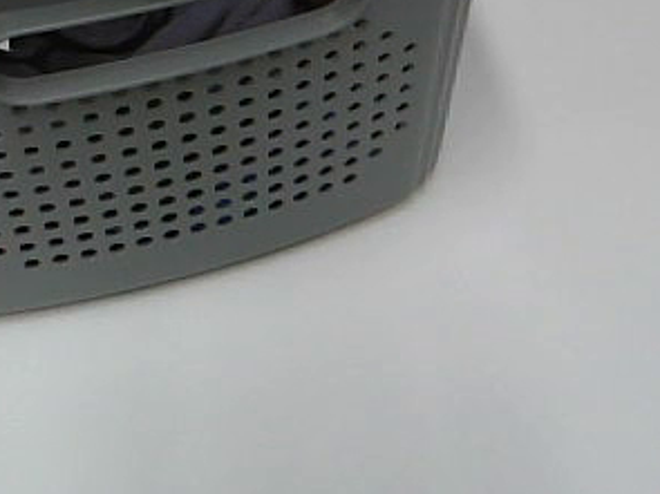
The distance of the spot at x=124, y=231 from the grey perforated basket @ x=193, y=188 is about 3.0 cm.
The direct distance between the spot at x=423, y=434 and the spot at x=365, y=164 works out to 10.1 cm.
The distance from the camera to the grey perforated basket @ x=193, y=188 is 38.8 cm.
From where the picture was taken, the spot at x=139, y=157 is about 36.4 cm away.
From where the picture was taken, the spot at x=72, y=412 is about 40.3 cm away.
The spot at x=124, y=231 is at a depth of 39.4 cm.
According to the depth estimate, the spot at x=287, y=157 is 39.3 cm from the camera.
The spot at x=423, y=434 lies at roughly 40.2 cm from the camera.
